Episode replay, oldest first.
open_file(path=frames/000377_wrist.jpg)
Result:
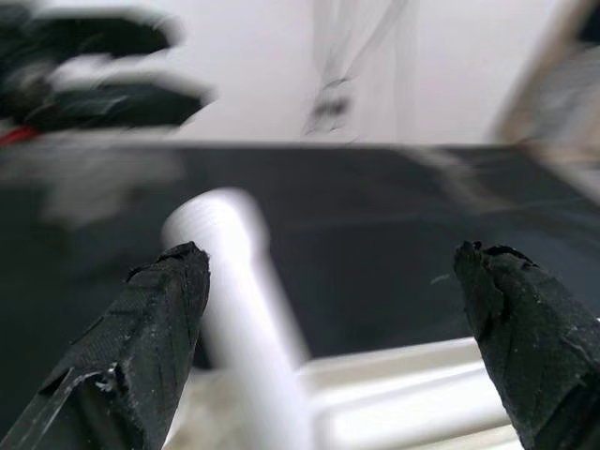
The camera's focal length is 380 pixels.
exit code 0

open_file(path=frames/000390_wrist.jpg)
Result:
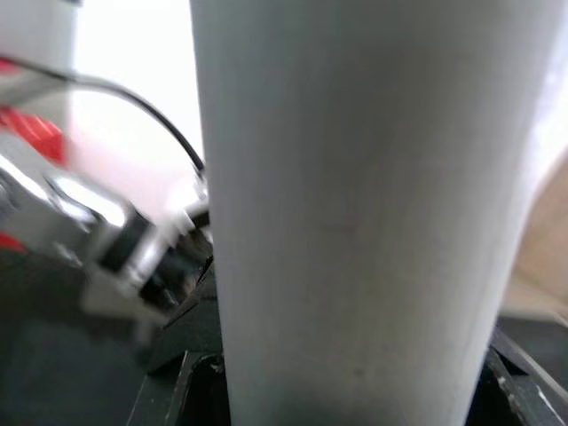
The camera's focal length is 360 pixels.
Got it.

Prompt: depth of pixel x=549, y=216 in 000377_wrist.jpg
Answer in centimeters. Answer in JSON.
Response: {"answer_cm": 47}

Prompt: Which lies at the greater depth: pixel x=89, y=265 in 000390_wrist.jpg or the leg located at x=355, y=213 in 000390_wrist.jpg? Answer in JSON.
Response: {"answer": "pixel x=89, y=265 in 000390_wrist.jpg"}

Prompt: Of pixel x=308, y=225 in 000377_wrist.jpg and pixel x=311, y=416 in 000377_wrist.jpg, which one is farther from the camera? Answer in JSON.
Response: {"answer": "pixel x=308, y=225 in 000377_wrist.jpg"}

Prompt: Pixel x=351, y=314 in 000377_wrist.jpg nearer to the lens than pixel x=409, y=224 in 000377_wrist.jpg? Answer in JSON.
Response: {"answer": true}

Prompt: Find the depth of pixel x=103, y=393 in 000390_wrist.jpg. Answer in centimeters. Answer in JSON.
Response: {"answer_cm": 25}

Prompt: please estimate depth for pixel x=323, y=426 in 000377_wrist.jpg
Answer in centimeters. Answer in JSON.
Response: {"answer_cm": 19}

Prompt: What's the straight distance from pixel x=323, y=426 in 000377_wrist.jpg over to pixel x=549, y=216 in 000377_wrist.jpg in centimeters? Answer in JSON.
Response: {"answer_cm": 42}

